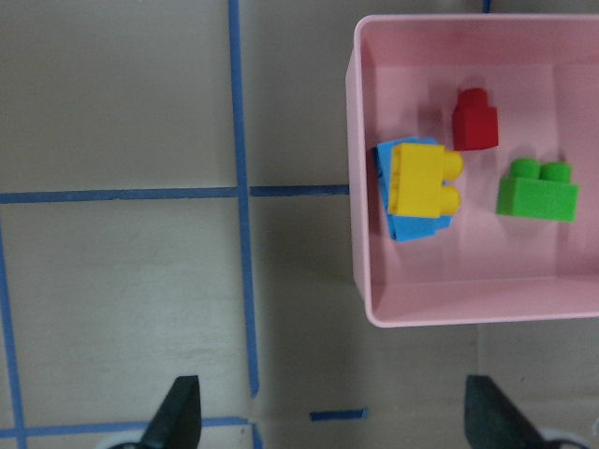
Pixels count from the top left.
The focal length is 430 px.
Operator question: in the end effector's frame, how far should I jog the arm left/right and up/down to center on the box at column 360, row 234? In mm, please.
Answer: right 34 mm; up 28 mm
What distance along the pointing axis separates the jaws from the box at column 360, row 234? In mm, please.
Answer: 201 mm
